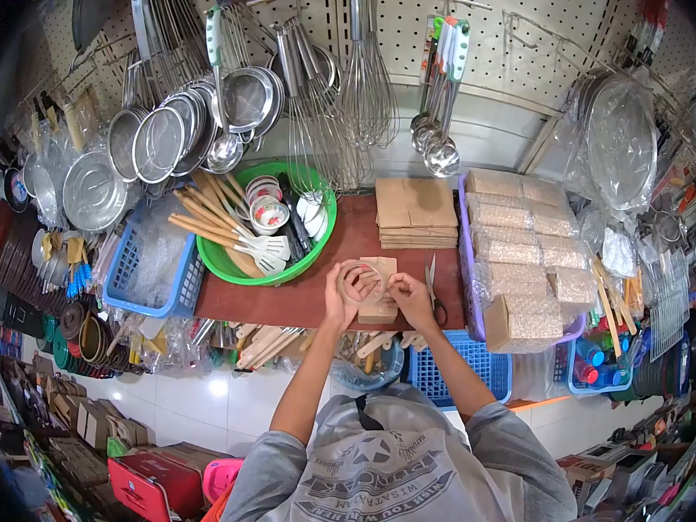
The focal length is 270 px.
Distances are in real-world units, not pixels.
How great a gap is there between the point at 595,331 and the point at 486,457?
2.151 ft

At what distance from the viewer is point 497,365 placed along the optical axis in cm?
93.3

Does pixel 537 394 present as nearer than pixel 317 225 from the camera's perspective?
No

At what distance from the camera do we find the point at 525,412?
3.885 ft

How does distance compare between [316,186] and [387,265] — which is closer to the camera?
[387,265]

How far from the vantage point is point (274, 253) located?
635 millimetres

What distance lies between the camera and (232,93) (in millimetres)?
332

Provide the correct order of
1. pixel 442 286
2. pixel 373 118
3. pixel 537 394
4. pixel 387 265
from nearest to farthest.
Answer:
pixel 373 118 < pixel 387 265 < pixel 442 286 < pixel 537 394

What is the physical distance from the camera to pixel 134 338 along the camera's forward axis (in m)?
0.870

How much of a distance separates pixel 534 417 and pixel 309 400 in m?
1.474

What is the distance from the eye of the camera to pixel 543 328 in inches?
13.91

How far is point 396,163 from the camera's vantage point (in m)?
0.714

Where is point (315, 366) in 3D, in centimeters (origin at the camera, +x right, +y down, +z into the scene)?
(-5.8, 18.4, 44.0)

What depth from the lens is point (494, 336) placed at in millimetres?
402

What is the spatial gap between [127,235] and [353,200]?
0.727 m

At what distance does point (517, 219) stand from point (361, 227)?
0.423 meters

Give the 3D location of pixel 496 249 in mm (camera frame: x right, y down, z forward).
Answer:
(292, -23, 469)

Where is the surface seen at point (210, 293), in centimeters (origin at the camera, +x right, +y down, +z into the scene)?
(-37.5, 8.6, 65.6)

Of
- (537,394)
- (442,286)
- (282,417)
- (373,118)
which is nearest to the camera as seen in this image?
(282,417)

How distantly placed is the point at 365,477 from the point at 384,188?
0.649 m

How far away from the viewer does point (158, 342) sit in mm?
850

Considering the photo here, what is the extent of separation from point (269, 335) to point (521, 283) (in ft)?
2.785

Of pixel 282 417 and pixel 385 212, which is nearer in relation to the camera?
pixel 282 417
